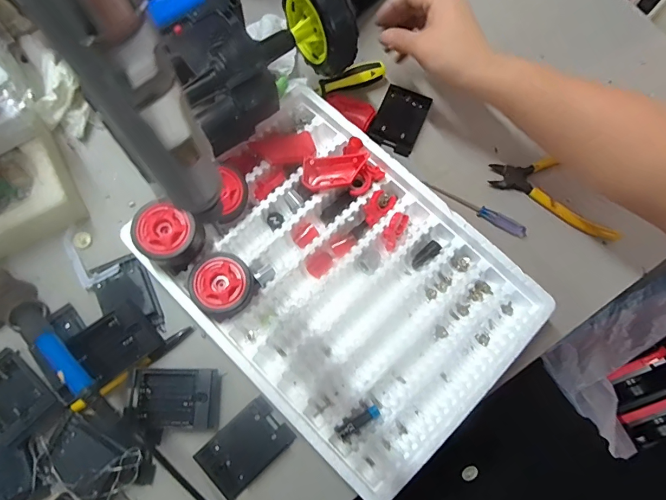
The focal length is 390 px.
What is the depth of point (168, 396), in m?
0.36
